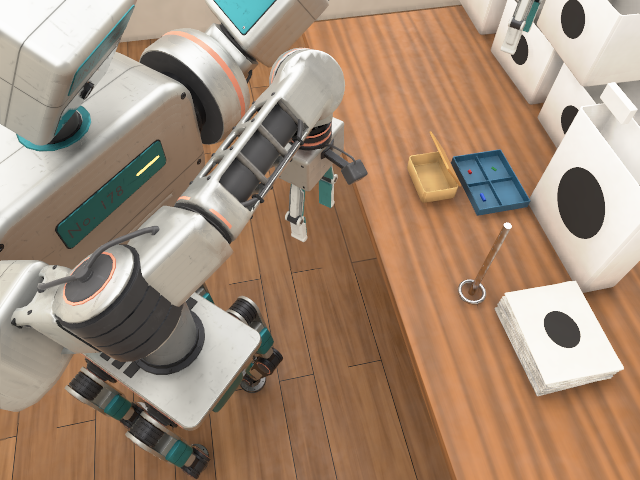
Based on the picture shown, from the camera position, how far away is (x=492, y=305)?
124.3 cm

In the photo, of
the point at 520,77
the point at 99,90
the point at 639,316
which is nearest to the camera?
the point at 99,90

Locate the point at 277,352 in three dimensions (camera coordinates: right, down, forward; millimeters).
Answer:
(-136, 359, 1637)

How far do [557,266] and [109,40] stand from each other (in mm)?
1152

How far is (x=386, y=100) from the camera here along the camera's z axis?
65.28 inches

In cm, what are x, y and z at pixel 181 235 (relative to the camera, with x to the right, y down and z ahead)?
(-13.5, -0.4, 50.0)

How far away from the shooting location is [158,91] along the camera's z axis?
2.567 ft

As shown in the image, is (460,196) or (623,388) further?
(460,196)

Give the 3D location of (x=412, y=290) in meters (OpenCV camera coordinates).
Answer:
(0.228, 0.124, 1.262)

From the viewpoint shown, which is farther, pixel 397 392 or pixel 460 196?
pixel 397 392

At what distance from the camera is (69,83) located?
0.542 metres

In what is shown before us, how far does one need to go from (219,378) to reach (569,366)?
0.824 meters

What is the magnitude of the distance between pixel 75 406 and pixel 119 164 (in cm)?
138.5

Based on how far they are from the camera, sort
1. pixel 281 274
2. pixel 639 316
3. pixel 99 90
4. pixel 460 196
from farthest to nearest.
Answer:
1. pixel 281 274
2. pixel 460 196
3. pixel 639 316
4. pixel 99 90

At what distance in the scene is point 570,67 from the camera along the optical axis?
142.1 cm

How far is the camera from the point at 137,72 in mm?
804

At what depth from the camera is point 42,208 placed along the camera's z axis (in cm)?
67.8

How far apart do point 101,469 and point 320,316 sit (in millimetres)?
921

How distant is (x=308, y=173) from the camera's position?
69.0 cm

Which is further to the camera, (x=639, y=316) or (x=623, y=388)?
(x=639, y=316)

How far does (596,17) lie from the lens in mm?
1293

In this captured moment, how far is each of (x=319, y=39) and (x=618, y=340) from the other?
4.412 feet

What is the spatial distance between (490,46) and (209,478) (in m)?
1.777
